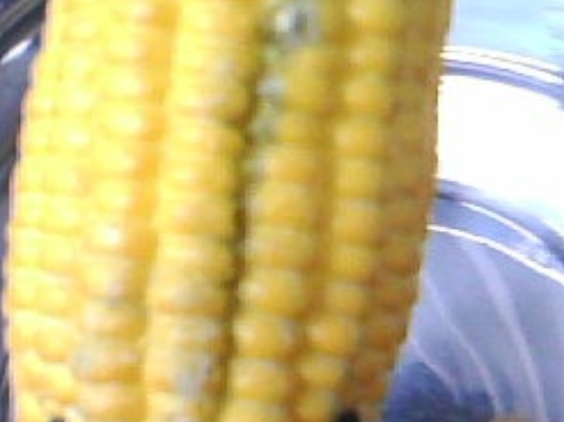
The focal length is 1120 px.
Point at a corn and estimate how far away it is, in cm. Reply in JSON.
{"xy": [223, 182], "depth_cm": 9.1}
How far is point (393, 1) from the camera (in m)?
0.094
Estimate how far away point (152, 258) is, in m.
0.092
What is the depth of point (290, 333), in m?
0.091
